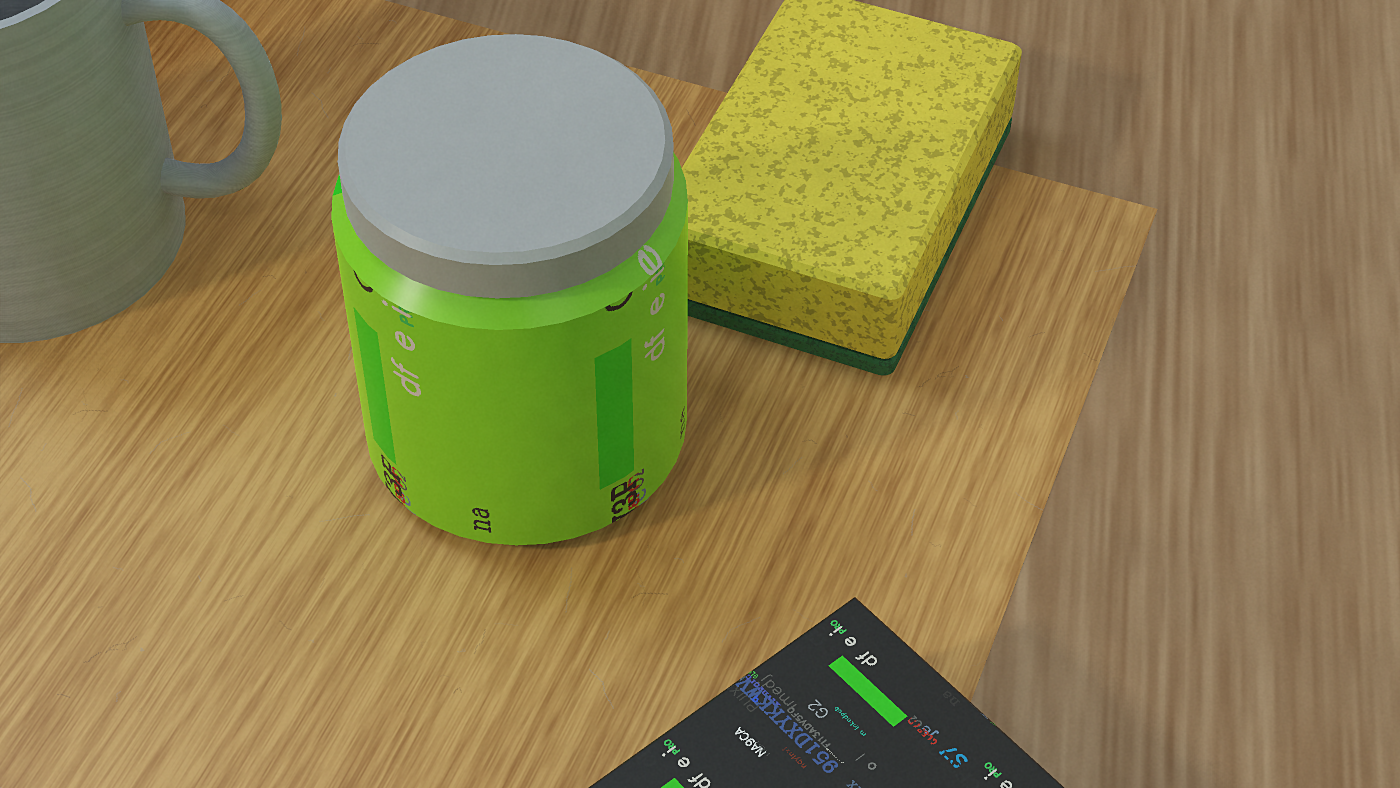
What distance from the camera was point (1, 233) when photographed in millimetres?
621

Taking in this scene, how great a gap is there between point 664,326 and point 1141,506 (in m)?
0.143

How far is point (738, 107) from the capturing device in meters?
0.670

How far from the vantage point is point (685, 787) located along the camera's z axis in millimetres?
517

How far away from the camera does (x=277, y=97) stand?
632mm

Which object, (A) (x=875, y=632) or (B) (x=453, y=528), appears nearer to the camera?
(A) (x=875, y=632)

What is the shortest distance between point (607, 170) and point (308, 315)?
15.0cm

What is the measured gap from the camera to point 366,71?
28.73 inches

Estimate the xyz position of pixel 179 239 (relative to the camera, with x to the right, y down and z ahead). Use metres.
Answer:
(-0.152, -0.045, 0.677)

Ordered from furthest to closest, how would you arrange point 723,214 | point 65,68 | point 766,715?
1. point 723,214
2. point 65,68
3. point 766,715

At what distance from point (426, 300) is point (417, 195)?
0.024 metres

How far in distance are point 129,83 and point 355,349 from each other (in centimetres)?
10.5

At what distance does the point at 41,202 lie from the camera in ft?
2.027

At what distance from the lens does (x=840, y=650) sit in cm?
54.2

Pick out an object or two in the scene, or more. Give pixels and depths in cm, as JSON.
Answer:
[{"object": "jar", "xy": [515, 286], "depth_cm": 53.2}, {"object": "sponge", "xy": [843, 177], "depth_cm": 65.1}]

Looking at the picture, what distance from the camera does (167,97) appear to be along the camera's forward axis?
0.721m

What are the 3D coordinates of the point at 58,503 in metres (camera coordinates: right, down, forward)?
(-0.170, 0.029, 0.616)
